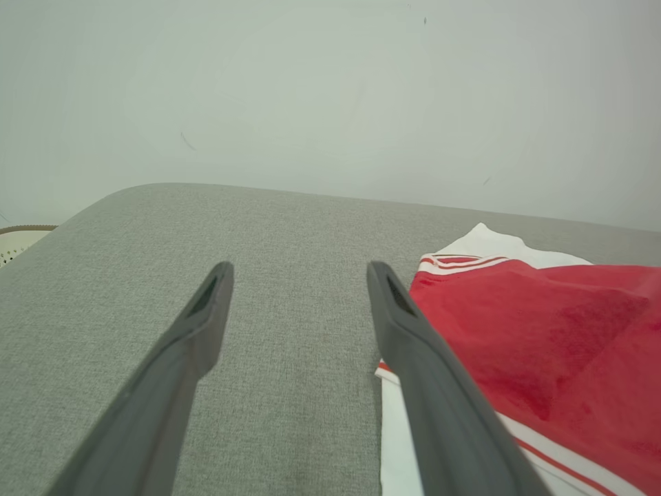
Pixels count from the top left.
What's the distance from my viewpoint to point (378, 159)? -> From where the picture was taken, point (378, 159) is about 23.4 in away.
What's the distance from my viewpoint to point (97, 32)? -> From where the picture was taken, point (97, 32) is about 18.7 in away.
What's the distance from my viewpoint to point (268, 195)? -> From where the picture was taken, point (268, 195) is about 16.6 in away.
